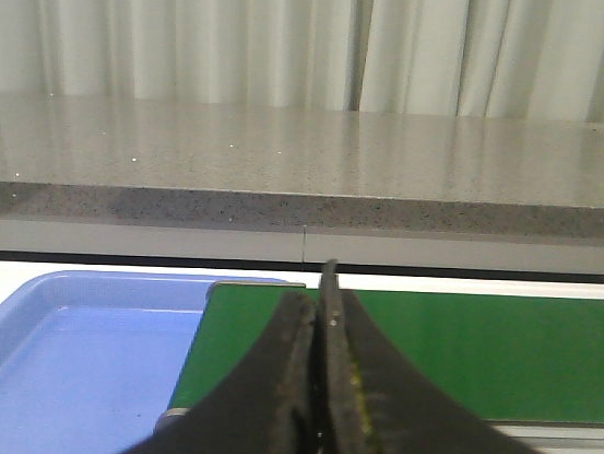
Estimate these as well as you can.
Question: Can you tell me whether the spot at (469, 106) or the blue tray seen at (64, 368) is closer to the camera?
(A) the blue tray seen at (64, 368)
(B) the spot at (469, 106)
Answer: A

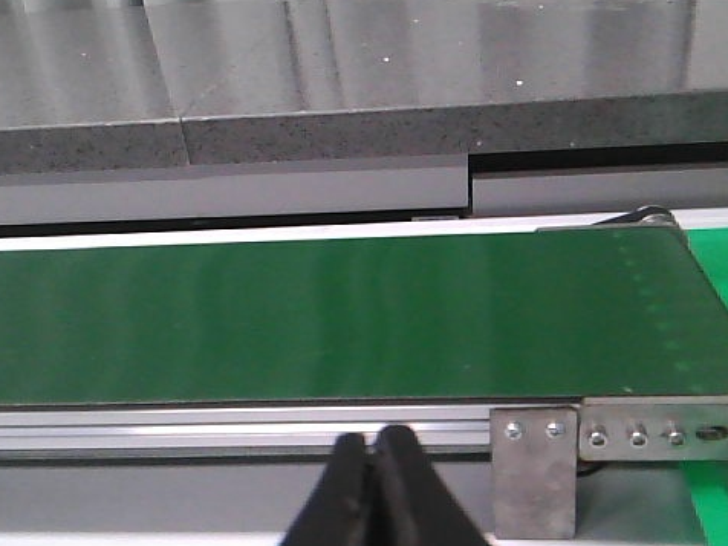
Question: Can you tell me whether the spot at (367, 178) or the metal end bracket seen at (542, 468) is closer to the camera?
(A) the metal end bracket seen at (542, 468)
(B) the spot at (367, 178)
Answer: A

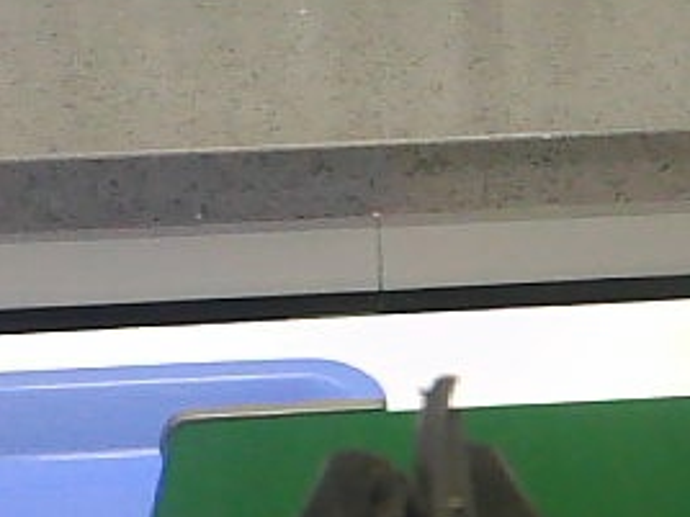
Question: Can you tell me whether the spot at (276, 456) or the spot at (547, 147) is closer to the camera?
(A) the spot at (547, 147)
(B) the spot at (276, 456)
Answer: B

